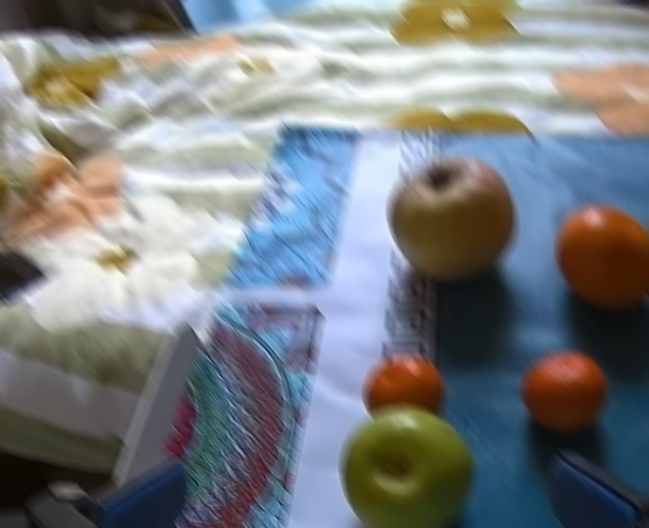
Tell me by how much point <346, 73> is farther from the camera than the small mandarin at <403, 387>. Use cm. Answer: 80.5 centimeters.
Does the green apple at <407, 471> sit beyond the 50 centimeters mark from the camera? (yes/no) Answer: No.
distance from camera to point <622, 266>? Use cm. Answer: 26.8 centimeters.
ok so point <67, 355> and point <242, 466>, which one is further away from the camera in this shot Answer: Point <67, 355>.
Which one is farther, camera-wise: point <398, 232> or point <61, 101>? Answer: Point <61, 101>.
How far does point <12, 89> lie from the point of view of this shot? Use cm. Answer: 91.1 centimeters.
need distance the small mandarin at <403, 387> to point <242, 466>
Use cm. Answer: 8.8 centimeters.
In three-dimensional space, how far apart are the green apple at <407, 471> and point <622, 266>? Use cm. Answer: 16.2 centimeters.
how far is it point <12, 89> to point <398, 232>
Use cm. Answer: 92.2 centimeters.
